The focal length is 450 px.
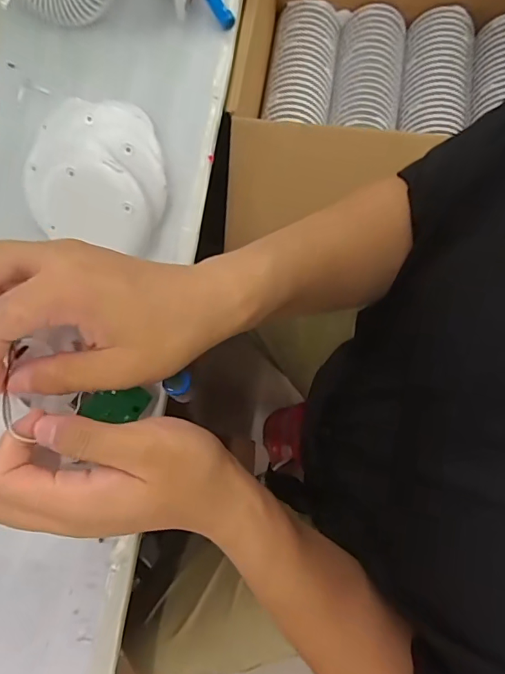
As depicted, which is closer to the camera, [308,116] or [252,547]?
[252,547]

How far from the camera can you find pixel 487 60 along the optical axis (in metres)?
0.772

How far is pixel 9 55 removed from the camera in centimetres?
56.7

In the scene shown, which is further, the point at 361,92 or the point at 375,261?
the point at 361,92

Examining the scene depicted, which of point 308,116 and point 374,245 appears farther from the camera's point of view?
point 308,116

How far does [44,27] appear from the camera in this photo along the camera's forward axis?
1.887 feet

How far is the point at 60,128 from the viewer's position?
1.584ft

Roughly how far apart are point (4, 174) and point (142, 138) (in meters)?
0.204

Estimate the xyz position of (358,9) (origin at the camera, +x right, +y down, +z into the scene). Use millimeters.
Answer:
(177, -537, 802)

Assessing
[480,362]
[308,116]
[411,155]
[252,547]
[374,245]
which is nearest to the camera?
[480,362]

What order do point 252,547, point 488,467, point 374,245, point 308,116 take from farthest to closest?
point 308,116, point 374,245, point 252,547, point 488,467

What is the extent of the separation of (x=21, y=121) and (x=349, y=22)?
1.887 ft

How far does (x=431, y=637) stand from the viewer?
0.732ft

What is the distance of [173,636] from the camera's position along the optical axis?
49.8cm

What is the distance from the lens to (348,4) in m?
0.798

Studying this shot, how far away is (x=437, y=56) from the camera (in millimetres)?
796

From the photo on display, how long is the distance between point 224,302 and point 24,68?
49.6 cm

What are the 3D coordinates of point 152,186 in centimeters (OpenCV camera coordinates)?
(-10.0, -14.7, 47.3)

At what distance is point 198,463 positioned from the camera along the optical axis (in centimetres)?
23.6

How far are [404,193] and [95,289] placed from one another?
0.257 m

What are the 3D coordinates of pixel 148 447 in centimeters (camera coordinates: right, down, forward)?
(-5.1, 5.6, 22.1)

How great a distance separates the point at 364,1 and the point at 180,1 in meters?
0.392

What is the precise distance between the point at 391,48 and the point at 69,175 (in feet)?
2.106
